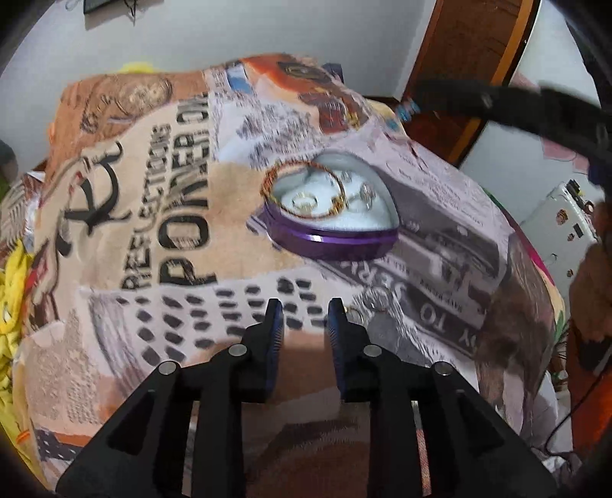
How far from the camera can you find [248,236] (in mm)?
177

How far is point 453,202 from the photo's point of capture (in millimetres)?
230

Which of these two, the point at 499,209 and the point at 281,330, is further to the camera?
the point at 499,209

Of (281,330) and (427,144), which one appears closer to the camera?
(281,330)

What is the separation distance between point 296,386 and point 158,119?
309 mm

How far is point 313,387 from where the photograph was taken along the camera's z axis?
10.7 cm

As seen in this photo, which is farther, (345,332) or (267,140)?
(267,140)

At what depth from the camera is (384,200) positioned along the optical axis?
0.563 feet

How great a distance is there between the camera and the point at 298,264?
16.9 centimetres

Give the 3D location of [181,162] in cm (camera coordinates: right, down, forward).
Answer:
(-12.5, -8.3, 19.9)

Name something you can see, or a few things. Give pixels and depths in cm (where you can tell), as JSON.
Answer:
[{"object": "purple heart-shaped tin", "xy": [337, 239], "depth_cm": 15.5}, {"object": "wooden door", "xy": [467, 58]}, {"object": "beaded bangle", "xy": [302, 192]}]

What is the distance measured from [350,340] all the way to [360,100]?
0.467 m

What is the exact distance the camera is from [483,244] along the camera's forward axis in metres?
0.192

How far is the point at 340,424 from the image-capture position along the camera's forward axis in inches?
3.61

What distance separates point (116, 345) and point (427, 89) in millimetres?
209

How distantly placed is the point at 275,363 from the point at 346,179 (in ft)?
0.500

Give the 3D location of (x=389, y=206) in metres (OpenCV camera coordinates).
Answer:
(0.063, -0.030, 0.167)

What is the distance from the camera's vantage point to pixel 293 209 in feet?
0.560
